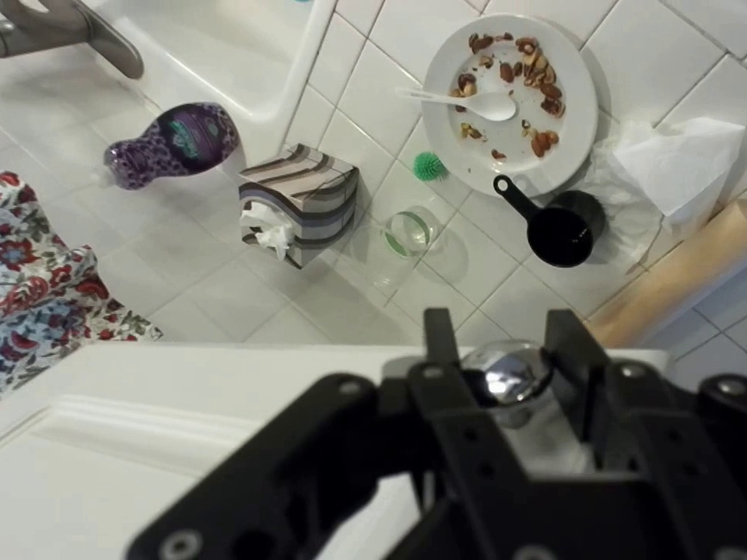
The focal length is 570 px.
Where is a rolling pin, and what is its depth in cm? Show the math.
Pixel: (695, 269)
Edges: (707, 225), (736, 265)
Span in the image = sqrt((736 - 707)^2 + (265 - 225)^2) = 49 px
Physical span ≈ 4.9 cm
Distance from the camera = focal length * physical span / span in the image = 570 * 4.9 / 49 = 57.0 cm
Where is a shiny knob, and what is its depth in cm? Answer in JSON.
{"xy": [508, 372], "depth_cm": 18.1}
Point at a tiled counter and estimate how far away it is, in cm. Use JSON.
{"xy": [657, 61], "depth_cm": 57.1}
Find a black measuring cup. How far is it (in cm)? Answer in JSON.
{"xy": [559, 237], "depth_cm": 65.3}
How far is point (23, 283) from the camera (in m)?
0.63
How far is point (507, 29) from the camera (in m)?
0.61
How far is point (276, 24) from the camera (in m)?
1.03
